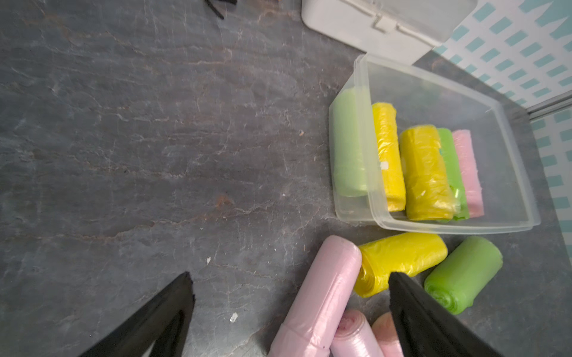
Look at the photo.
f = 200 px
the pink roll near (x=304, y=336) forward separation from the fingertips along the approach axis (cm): 3.6
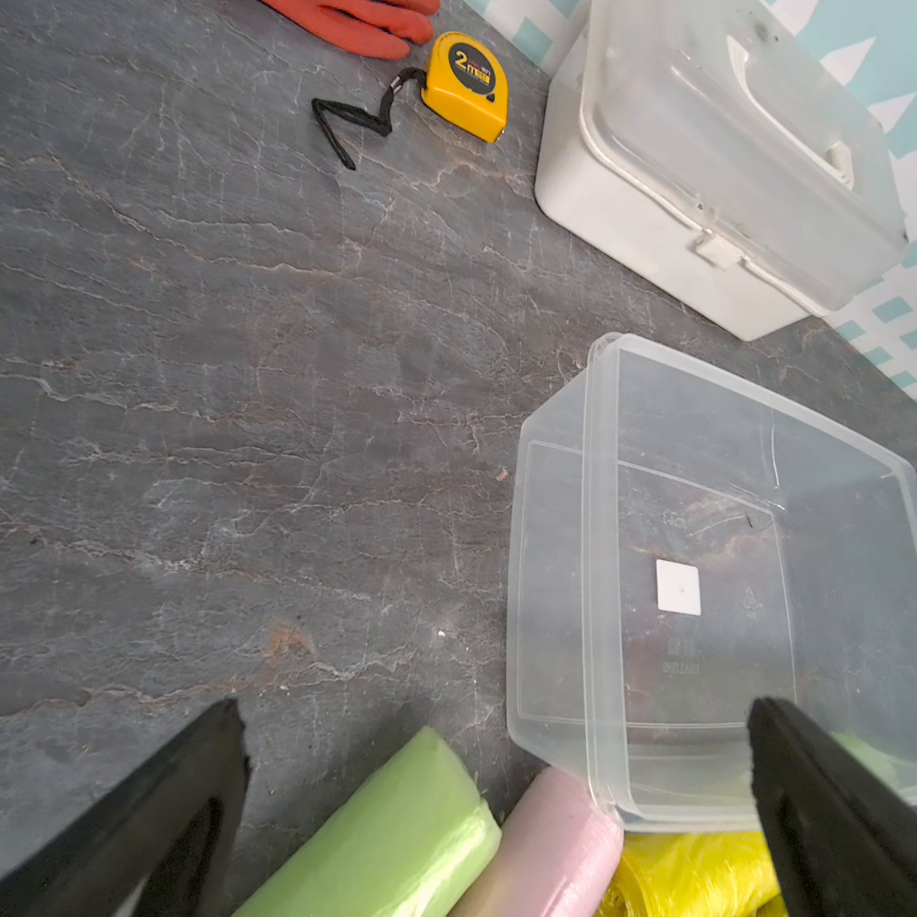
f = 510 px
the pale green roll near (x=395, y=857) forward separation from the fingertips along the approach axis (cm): 4.4
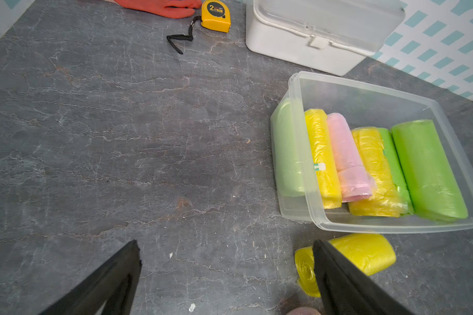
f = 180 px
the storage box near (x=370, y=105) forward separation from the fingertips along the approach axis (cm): 25.0
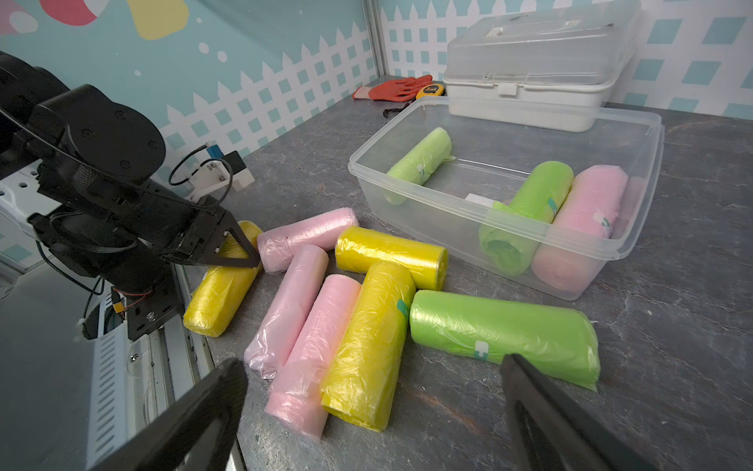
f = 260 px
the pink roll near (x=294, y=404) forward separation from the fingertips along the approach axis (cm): 6.8
